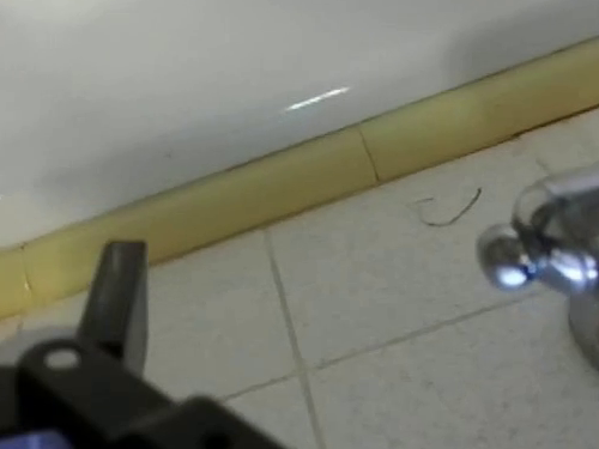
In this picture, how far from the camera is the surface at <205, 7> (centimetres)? Somewhere near 44.1 cm.
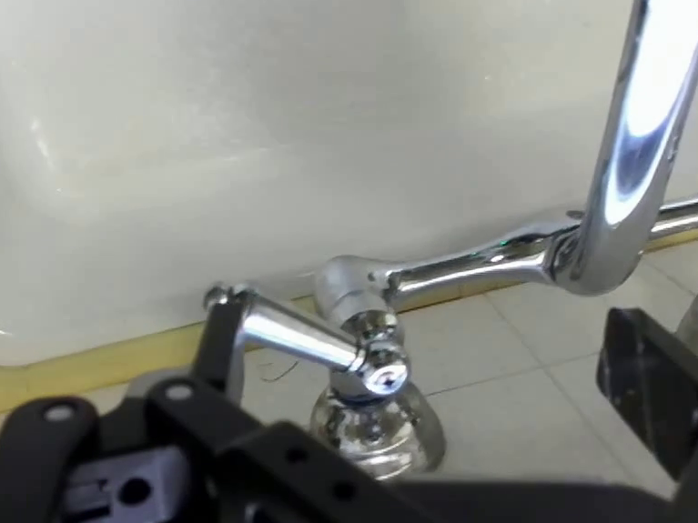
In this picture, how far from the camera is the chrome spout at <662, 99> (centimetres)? Somewhere near 23.0 cm.
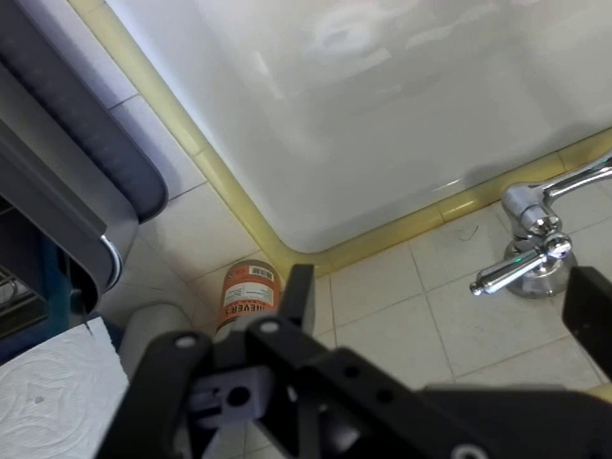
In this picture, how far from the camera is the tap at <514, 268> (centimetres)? Somewhere near 34.3 cm.
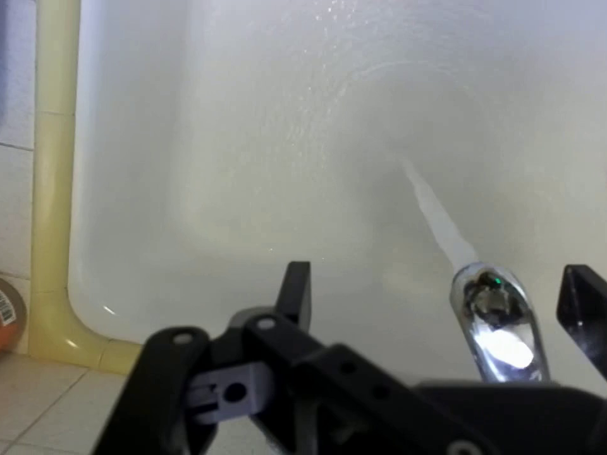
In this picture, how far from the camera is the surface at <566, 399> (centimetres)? Somewhere near 8.8 cm.
